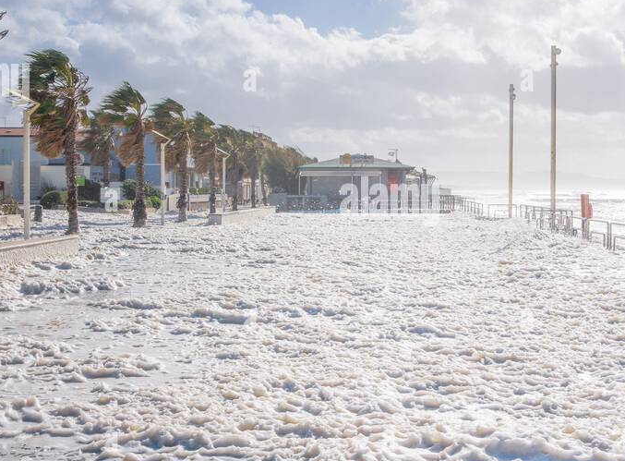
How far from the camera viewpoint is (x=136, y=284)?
14394 millimetres

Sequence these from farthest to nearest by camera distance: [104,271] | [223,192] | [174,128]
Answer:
[223,192], [174,128], [104,271]

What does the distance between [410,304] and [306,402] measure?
18.5 feet

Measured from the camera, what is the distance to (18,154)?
63607 mm

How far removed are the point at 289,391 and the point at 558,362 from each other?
3172 millimetres

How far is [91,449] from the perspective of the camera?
5357 mm

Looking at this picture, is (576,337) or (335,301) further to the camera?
(335,301)

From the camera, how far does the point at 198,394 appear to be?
6.76m

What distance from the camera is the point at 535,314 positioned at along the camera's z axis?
10746 mm

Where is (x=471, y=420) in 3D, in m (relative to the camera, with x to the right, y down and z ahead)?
(1.36, 1.63, 5.90)

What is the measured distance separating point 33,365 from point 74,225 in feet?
64.5

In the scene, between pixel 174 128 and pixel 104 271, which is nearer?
pixel 104 271

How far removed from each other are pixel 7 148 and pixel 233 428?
6348 cm

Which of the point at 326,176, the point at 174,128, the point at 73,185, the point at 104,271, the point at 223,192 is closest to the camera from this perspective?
the point at 104,271

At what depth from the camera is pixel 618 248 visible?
20.9m

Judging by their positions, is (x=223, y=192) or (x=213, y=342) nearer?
(x=213, y=342)

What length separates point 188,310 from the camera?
11.2m

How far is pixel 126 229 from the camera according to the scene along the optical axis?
3211 cm

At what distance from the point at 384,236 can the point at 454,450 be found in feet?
75.9

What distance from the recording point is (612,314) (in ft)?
34.2

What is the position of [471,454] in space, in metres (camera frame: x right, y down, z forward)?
(1.18, 1.67, 5.12)

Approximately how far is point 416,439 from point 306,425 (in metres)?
0.93

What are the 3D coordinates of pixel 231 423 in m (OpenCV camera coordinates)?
(-0.65, 1.59, 5.86)
